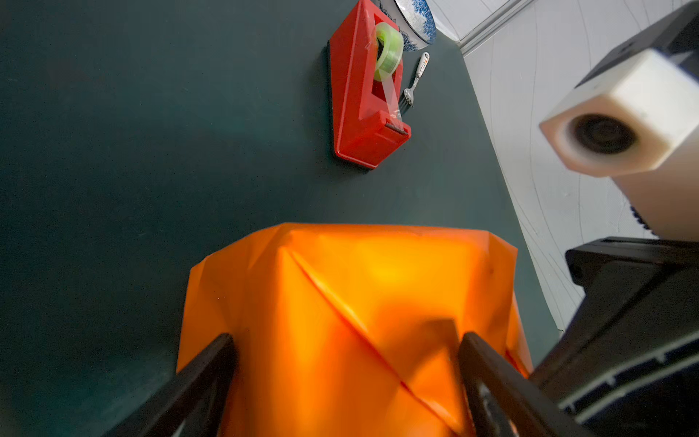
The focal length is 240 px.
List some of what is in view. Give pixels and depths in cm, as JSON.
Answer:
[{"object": "red tape dispenser", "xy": [363, 94], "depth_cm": 24.0}]

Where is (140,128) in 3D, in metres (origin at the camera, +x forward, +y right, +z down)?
(0.161, -0.136, -0.050)

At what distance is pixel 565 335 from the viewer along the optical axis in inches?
4.51

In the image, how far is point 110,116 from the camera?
15.3 centimetres

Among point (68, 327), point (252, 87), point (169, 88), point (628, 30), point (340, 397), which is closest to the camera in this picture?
point (340, 397)

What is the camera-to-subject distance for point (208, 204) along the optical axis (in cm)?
17.5

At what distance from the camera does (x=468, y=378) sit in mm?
90

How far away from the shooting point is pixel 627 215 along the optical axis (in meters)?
0.487

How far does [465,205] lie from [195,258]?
0.414m

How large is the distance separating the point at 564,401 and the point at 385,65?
25.9cm

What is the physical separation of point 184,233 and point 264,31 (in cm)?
20.4

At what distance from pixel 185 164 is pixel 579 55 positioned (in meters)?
0.763

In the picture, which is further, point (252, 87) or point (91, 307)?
point (252, 87)

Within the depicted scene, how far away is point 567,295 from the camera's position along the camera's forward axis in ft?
1.836

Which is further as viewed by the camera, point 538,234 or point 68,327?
point 538,234

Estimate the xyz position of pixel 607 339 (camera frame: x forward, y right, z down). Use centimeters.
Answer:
(10.0, 10.7, 5.0)

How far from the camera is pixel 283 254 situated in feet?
0.255

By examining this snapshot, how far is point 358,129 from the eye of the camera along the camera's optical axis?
23.8cm
